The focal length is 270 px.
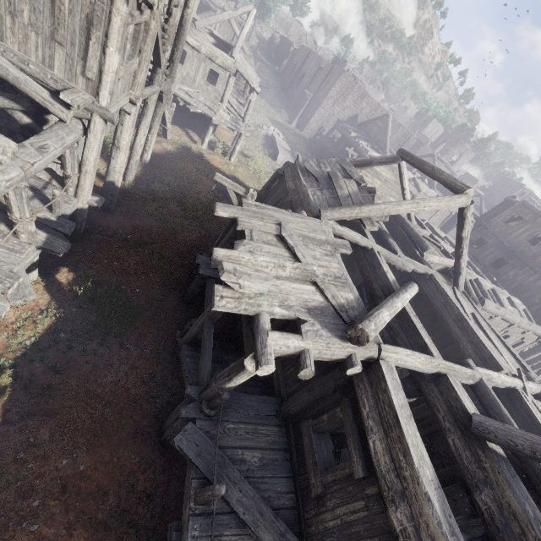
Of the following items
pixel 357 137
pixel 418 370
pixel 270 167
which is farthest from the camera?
pixel 357 137

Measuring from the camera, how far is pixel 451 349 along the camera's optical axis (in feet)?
41.2

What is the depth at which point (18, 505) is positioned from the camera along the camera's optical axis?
5.38 meters

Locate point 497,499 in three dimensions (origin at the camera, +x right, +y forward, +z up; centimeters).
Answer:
(426, 508, -429)

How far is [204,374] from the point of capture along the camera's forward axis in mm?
6566

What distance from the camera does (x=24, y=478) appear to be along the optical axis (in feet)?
18.5

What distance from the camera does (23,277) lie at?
677 cm

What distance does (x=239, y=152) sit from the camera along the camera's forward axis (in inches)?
936

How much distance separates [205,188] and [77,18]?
10.4 meters

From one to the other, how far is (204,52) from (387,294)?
20.2 m

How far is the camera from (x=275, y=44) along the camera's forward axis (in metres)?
64.8

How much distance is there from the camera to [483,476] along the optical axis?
5.34m

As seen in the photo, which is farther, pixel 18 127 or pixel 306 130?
pixel 306 130

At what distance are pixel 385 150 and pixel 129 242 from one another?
27.5 meters

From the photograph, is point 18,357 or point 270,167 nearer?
point 18,357

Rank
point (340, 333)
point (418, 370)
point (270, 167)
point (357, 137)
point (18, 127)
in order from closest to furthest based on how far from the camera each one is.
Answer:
1. point (340, 333)
2. point (418, 370)
3. point (18, 127)
4. point (270, 167)
5. point (357, 137)

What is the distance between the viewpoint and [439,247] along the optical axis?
13.8m

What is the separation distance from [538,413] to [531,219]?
19.2 meters

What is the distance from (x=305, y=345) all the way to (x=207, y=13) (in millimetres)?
42472

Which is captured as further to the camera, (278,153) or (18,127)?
(278,153)

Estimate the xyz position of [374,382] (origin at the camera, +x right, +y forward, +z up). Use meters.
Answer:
(2.03, 5.27, -2.18)

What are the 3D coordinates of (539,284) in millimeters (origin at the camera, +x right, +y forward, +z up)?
(18911, 19000, -980)

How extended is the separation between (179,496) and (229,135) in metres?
26.0
